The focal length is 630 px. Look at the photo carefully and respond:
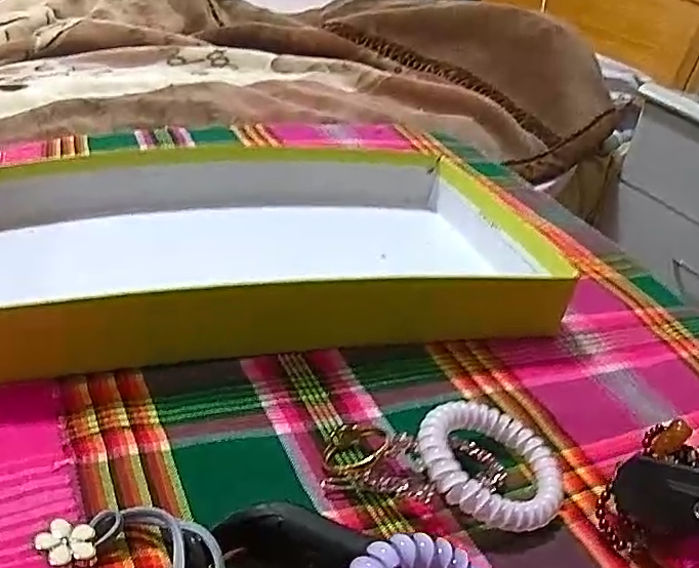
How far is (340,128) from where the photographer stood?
20.82 inches

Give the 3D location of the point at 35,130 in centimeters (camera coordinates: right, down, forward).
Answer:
(-34.0, -18.6, 62.2)

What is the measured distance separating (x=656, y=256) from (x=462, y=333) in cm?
77.5

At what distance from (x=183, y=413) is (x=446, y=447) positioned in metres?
0.09

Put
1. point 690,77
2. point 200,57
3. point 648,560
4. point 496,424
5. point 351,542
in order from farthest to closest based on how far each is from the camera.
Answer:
point 690,77 → point 200,57 → point 496,424 → point 648,560 → point 351,542

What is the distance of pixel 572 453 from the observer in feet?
0.72

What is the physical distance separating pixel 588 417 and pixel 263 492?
13.8 cm

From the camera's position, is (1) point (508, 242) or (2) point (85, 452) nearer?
(2) point (85, 452)

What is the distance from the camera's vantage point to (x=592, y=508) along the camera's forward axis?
196mm

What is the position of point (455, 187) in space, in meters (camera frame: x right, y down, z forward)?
(0.063, -0.060, 0.377)

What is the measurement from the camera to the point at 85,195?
32.2cm

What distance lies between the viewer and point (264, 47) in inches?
44.37

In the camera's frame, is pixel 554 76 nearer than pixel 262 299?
No

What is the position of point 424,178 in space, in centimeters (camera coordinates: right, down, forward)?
(4.6, -6.7, 39.1)

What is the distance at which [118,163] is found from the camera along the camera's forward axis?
0.33m

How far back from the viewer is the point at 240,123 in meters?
0.72

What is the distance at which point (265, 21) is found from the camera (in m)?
1.29

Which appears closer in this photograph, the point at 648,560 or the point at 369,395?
the point at 648,560

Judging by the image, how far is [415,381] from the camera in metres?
0.24

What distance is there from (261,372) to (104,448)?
6.7cm

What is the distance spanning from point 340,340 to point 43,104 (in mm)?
622

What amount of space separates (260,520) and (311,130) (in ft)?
1.34

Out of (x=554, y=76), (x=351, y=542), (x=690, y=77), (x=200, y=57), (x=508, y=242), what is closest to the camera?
(x=351, y=542)
